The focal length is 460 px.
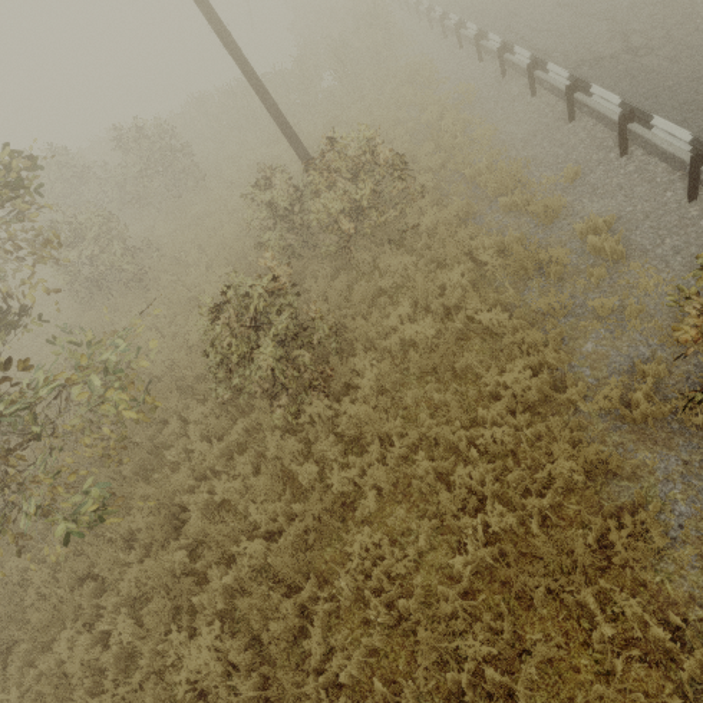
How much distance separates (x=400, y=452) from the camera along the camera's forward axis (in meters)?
6.75

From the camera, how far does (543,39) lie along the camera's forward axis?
1302 cm

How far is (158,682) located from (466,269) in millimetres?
7681

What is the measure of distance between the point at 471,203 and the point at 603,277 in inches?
133

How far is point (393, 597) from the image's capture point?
5.72m

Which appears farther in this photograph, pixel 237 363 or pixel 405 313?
pixel 405 313

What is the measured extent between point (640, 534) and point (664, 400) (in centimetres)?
164

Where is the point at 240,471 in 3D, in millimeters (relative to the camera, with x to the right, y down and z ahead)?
(-1736, 1835, 7344)

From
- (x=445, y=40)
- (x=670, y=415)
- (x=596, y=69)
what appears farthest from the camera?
(x=445, y=40)

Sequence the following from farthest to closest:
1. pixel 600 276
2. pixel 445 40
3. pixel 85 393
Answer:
pixel 445 40
pixel 600 276
pixel 85 393

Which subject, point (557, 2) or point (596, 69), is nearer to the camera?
point (596, 69)

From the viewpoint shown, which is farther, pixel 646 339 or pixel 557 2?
pixel 557 2

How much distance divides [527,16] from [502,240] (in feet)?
38.2

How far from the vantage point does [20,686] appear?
690 cm

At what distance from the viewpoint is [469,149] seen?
11.2 m

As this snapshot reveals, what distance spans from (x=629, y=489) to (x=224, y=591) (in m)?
5.31

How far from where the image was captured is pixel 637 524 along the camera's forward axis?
192 inches

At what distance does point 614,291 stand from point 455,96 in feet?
31.4

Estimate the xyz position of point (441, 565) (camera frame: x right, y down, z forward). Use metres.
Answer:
(1.08, 2.55, 5.75)

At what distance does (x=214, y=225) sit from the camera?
14232 millimetres

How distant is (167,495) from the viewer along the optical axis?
307 inches

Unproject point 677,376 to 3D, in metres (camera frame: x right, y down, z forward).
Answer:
(4.06, 0.29, 5.74)

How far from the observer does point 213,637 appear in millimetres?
5926
